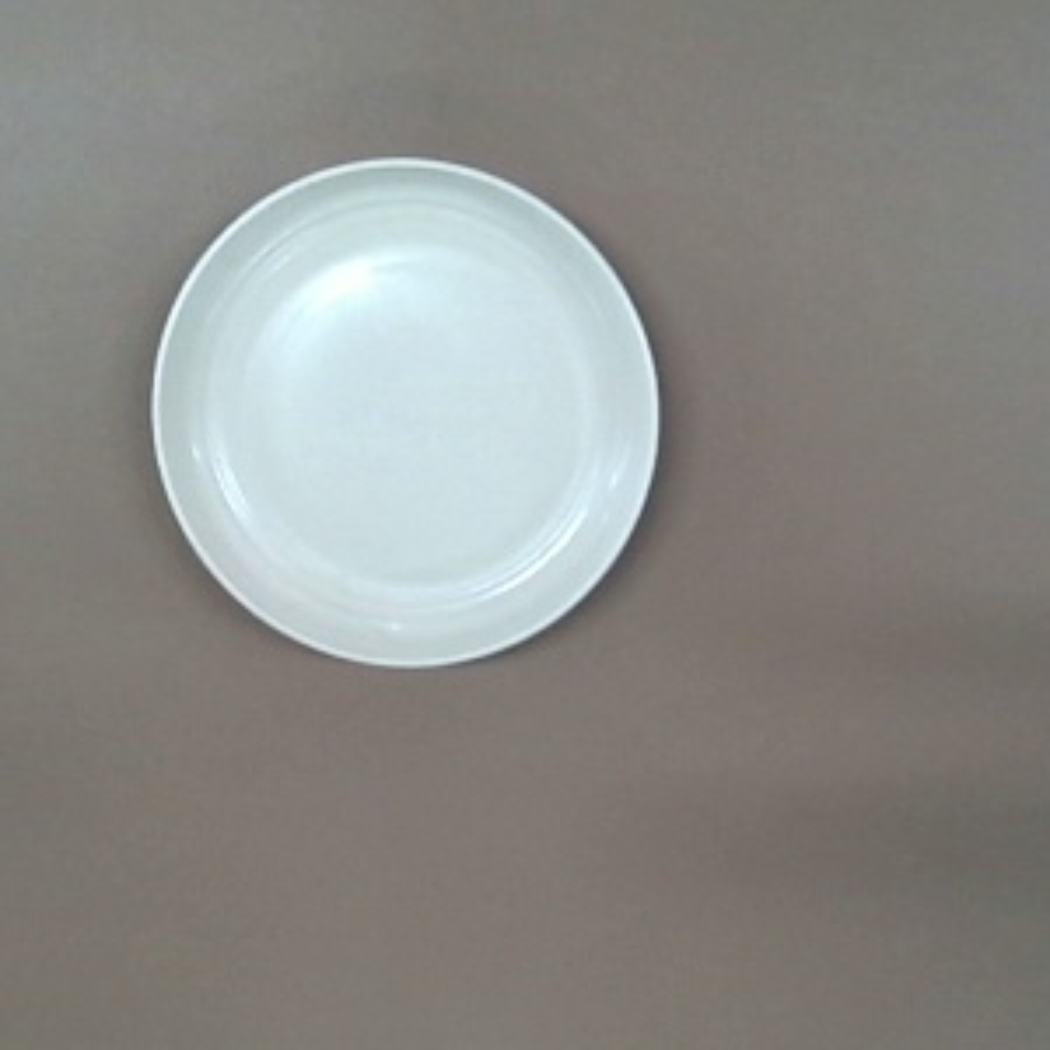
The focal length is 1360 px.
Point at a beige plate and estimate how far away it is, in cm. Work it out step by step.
Location: (407, 414)
Endpoints: (152, 414), (663, 414)
Apparent span = 663 - 152 = 511 px
Physical span: about 20.1 cm
Depth = focal length * physical span / apparent span = 1360 * 20.1 / 511 = 53.5 cm
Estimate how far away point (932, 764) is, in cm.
58.3
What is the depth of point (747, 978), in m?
0.61
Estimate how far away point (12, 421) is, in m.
0.56
